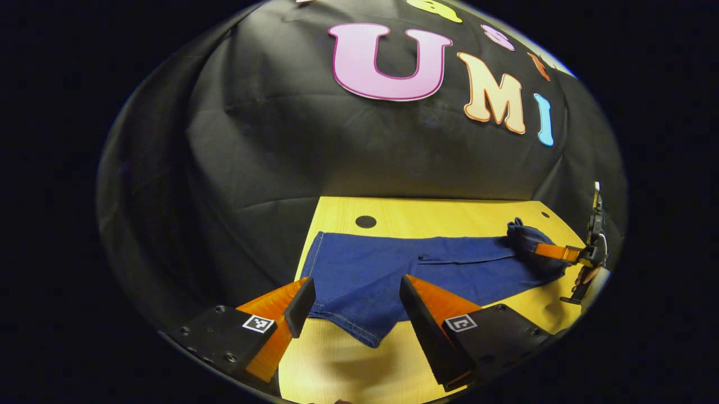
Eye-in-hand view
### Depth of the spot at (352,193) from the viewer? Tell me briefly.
Roughly 58.3 cm from the viewpoint.

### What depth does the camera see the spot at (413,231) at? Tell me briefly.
Looks like 44.5 cm.

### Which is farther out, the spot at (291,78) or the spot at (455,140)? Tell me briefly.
Farther: the spot at (455,140)

